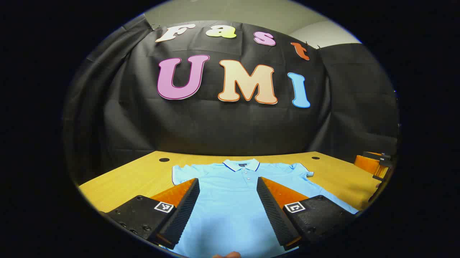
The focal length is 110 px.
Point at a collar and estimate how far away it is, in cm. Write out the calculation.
Location: (253, 163)
Edge pixels: (224, 165), (259, 165)
Size in pixels = 259 - 224 = 35 px
True size ~ 15.3 cm
Depth = focal length * true size / size in pixels = 110 * 15.3 / 35 = 48.1 cm
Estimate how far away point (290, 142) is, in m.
0.655
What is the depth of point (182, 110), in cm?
57.8
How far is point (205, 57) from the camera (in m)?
0.534
